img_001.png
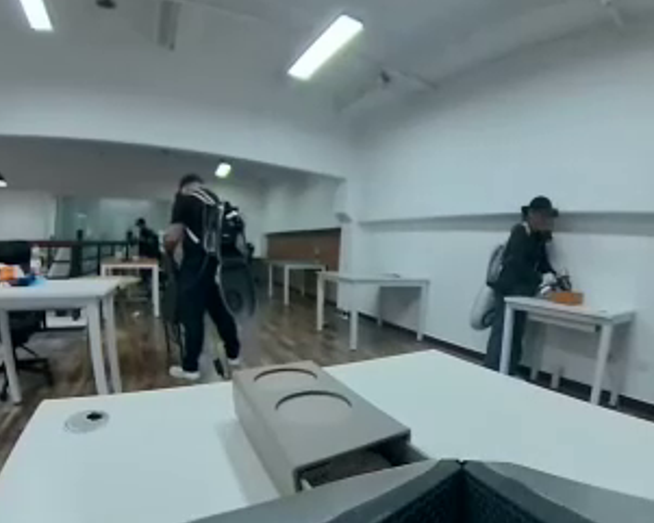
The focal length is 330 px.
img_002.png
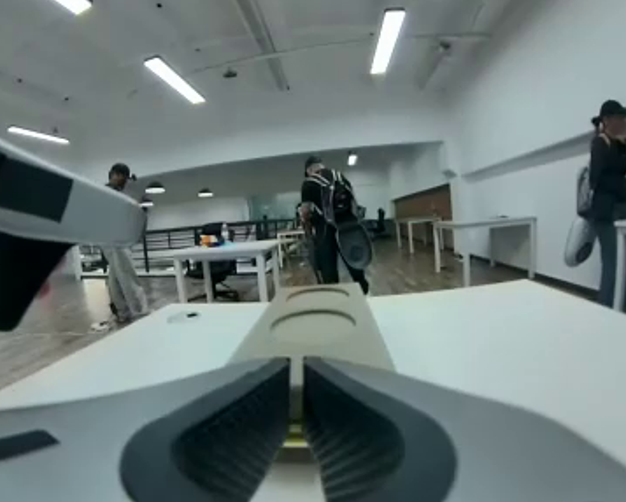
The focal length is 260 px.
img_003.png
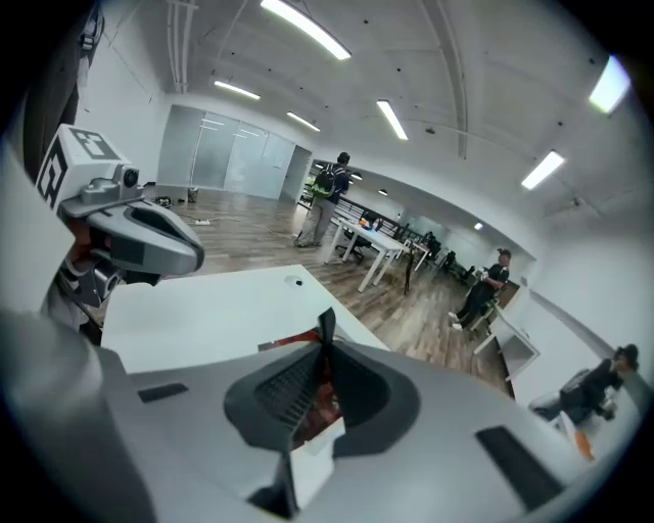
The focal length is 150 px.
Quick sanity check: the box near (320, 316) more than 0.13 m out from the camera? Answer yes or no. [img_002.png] yes
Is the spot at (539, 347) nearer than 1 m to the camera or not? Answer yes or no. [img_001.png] no
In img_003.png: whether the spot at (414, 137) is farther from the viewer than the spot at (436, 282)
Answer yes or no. no
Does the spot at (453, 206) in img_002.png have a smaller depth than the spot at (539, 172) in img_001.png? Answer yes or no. no
